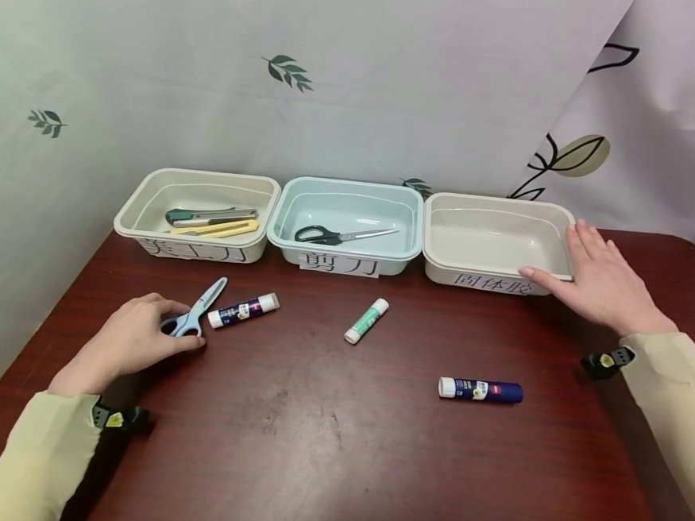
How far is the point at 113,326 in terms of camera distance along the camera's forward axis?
0.405 meters

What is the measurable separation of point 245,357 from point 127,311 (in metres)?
0.159

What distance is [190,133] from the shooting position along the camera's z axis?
57.3 centimetres

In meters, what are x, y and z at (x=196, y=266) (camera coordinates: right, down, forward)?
(-0.239, 0.010, 0.576)

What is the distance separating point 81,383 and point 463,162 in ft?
1.880

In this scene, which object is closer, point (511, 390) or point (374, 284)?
point (511, 390)

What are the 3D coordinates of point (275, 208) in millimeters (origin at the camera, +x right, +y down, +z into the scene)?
(-107, -86, 545)

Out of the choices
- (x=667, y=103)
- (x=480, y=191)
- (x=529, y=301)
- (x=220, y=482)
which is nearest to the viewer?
(x=220, y=482)

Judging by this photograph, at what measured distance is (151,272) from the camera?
0.566m

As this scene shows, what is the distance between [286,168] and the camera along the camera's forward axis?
61.4cm

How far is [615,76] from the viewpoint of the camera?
43.2 cm

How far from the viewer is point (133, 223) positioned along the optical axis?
1.838ft

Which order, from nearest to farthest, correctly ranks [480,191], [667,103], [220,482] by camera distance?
[220,482] → [667,103] → [480,191]

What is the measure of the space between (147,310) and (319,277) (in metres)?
0.241

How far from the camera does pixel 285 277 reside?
0.570m

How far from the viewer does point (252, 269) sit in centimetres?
57.8

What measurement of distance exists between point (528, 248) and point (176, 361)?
1.864 feet

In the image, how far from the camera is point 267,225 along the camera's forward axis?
1.741ft

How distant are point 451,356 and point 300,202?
362 mm

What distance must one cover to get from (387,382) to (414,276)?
0.188 metres

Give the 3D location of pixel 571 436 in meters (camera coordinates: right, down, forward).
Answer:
(0.264, 0.229, 0.434)

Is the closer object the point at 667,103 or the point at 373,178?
the point at 667,103
